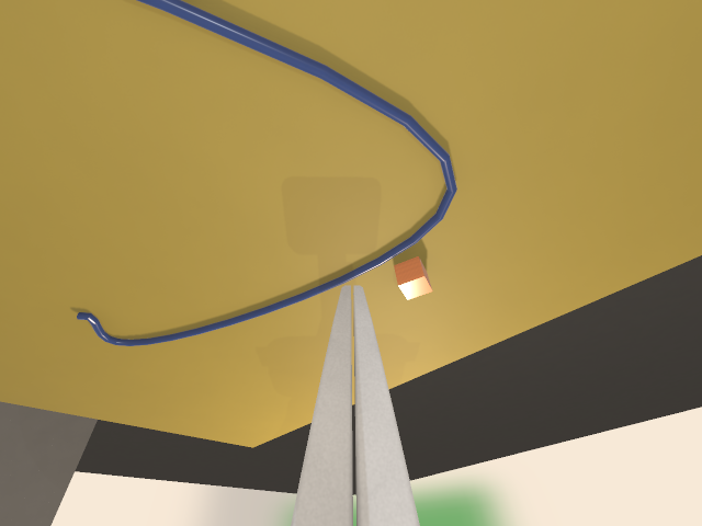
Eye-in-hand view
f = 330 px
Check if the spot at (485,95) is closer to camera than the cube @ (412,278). Yes.
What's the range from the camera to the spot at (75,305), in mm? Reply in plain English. In this image, the depth of the spot at (75,305) is roughly 236 mm.
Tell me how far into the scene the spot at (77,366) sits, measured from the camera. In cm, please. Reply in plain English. The spot at (77,366) has a depth from the camera of 29.7 cm.
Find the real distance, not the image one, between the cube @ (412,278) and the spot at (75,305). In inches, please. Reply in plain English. The straight-line distance between the cube @ (412,278) and the spot at (75,305) is 9.4 in.
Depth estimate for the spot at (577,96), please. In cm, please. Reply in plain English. From the viewpoint of this photo, the spot at (577,96) is 15.3 cm away.
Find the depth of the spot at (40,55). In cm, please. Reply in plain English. The camera sees the spot at (40,55) at a depth of 12.7 cm.
